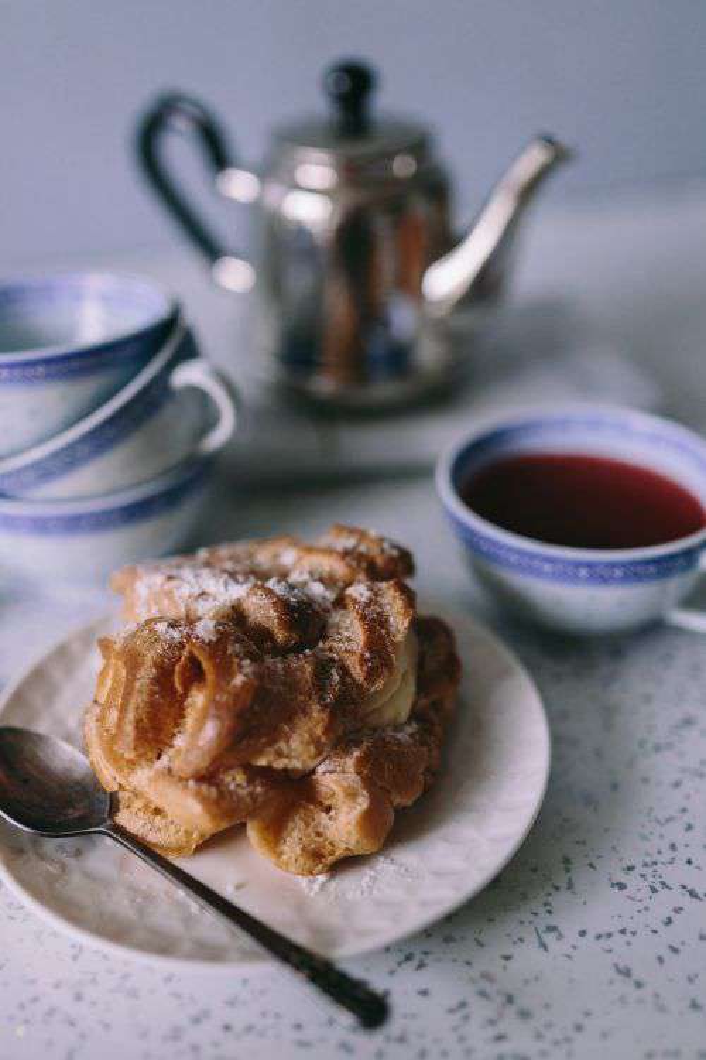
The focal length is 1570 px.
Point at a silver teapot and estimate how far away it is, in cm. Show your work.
Pixel: (353, 240)
Edge pixels: (150, 109), (472, 317)
Apparent size = sqrt((472 - 150)**2 + (317 - 109)**2) = 383 px
Real size ~ 17.1 cm
Depth = focal length * real size / apparent size = 1570 * 17.1 / 383 = 70.1 cm
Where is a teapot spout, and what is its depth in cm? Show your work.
Pixel: (490, 233)
Edge pixels: (435, 317), (552, 139)
Apparent size = sqrt((552 - 435)**2 + (317 - 139)**2) = 213 px
Real size ~ 9.5 cm
Depth = focal length * real size / apparent size = 1570 * 9.5 / 213 = 70.0 cm
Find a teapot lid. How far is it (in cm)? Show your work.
Pixel: (353, 126)
Edge pixels: (276, 129), (427, 143)
Apparent size = sqrt((427 - 276)**2 + (143 - 129)**2) = 152 px
Real size ~ 6.7 cm
Depth = focal length * real size / apparent size = 1570 * 6.7 / 152 = 69.2 cm
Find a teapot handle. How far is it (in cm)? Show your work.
Pixel: (168, 187)
Edge pixels: (161, 96), (230, 289)
Apparent size = sqrt((230 - 161)**2 + (289 - 96)**2) = 205 px
Real size ~ 9.4 cm
Depth = focal length * real size / apparent size = 1570 * 9.4 / 205 = 72.0 cm
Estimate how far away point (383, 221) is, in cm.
68.5
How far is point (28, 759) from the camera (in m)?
0.54
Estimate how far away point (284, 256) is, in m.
0.70
